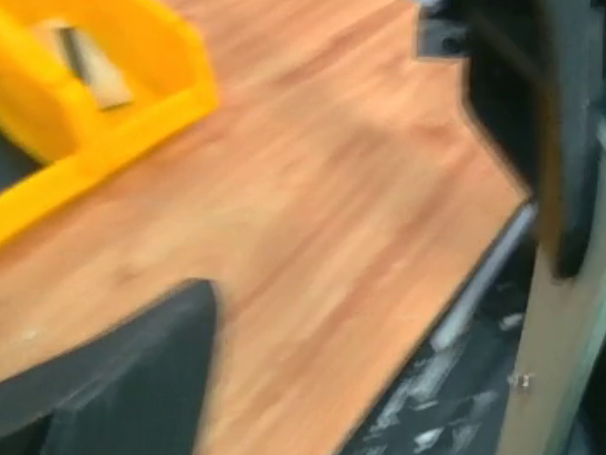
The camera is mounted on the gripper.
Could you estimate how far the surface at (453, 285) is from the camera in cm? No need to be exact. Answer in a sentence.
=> The depth of the surface at (453, 285) is 66 centimetres.
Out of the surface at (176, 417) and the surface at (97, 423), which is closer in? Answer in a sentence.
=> In the depth comparison of the surface at (176, 417) and the surface at (97, 423), the closer one is the surface at (97, 423).
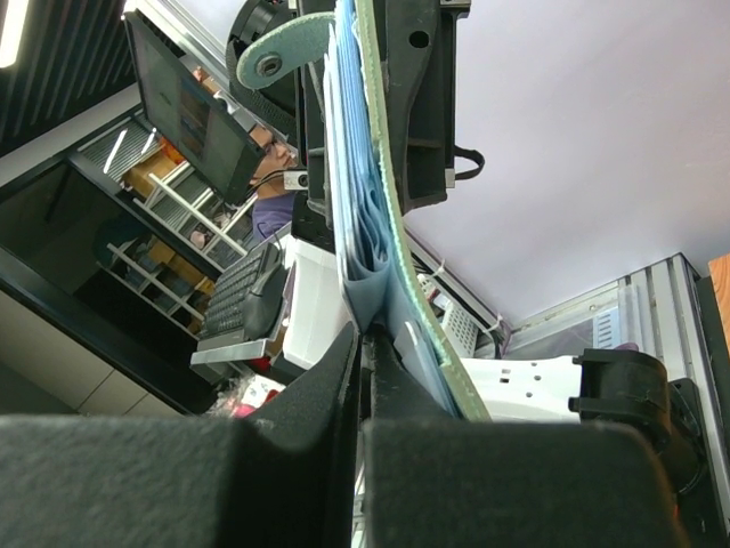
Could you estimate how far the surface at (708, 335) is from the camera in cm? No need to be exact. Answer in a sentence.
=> The depth of the surface at (708, 335) is 55 centimetres.
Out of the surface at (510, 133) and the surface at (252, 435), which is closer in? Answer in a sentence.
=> In the depth comparison of the surface at (510, 133) and the surface at (252, 435), the closer one is the surface at (252, 435).
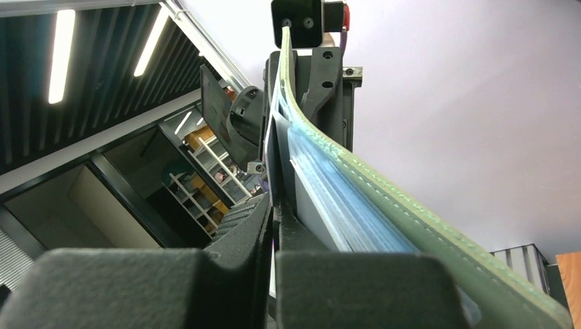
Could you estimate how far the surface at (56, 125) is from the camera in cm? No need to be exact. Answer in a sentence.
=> The depth of the surface at (56, 125) is 323 centimetres.
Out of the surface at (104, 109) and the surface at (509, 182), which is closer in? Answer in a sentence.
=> In the depth comparison of the surface at (104, 109) and the surface at (509, 182), the closer one is the surface at (509, 182).
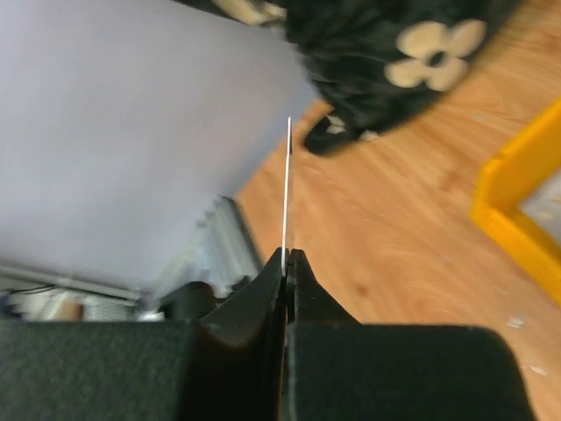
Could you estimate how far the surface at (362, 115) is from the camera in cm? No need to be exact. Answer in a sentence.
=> The depth of the surface at (362, 115) is 51 centimetres.
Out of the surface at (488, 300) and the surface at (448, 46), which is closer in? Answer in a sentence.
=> In the depth comparison of the surface at (488, 300) and the surface at (448, 46), the closer one is the surface at (488, 300).
